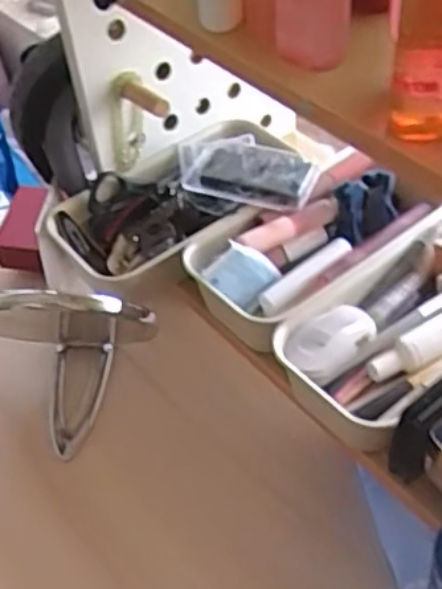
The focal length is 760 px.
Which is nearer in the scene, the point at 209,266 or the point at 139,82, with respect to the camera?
the point at 209,266

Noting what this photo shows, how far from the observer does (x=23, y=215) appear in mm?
733

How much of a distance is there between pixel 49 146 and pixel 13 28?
27.70 inches

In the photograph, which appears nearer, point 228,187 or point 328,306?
point 328,306

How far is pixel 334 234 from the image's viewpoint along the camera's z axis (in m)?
0.58

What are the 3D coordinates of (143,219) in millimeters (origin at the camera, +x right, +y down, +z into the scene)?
(-61, -60, 599)

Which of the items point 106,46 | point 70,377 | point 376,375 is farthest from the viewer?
point 70,377

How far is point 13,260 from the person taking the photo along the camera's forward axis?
71.2cm

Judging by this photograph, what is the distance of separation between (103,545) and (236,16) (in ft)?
1.30

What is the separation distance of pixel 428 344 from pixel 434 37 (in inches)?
9.04

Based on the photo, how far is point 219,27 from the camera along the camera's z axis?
0.39m

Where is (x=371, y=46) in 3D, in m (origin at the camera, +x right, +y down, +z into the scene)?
(0.071, -0.117, 0.360)

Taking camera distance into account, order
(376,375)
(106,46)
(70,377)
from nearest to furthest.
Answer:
(376,375) < (106,46) < (70,377)

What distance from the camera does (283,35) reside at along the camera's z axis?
35.7cm

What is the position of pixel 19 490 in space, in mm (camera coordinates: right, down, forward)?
(-160, 156, 601)

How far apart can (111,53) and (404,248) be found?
25.5 cm

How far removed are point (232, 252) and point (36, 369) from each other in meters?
0.23

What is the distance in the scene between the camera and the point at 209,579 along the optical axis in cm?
54.8

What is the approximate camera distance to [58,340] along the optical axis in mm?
648

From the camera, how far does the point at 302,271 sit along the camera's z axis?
54.8cm

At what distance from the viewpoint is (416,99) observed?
312mm

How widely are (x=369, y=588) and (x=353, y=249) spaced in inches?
9.24

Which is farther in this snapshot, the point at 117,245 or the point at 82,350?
the point at 82,350
